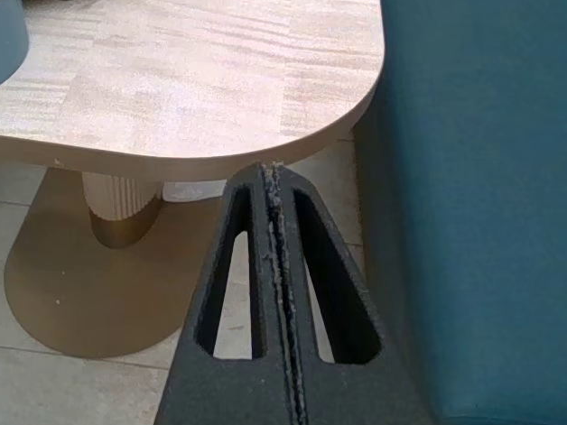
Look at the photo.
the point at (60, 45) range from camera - 0.368 m
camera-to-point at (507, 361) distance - 0.635 m
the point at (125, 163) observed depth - 0.313 m
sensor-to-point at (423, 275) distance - 0.724 m
